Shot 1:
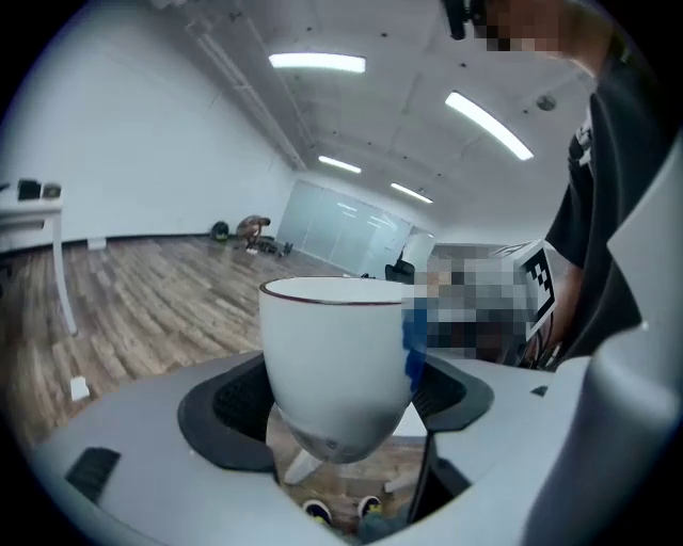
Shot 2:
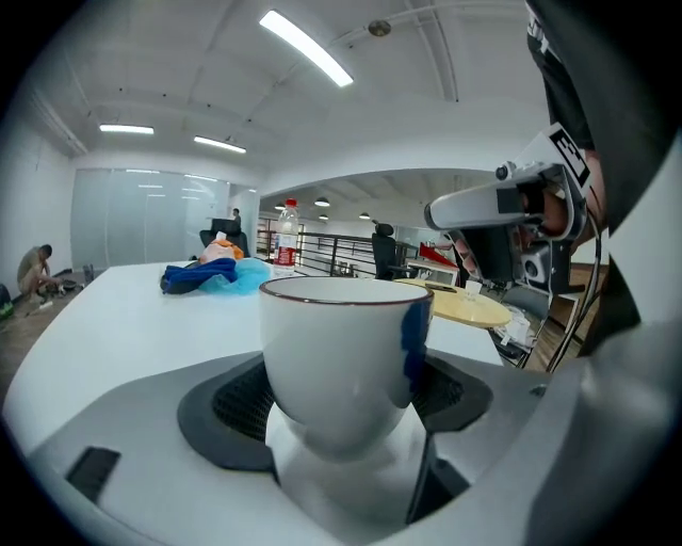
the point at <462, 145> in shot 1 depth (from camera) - 8ft
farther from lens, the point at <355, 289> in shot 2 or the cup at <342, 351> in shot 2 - The point at <355, 289> in shot 2
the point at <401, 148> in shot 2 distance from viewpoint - 7ft
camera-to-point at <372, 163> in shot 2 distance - 8ft
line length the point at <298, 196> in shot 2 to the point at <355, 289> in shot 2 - 19ft
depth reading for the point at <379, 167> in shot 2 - 8ft
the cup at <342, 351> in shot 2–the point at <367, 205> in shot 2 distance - 19ft
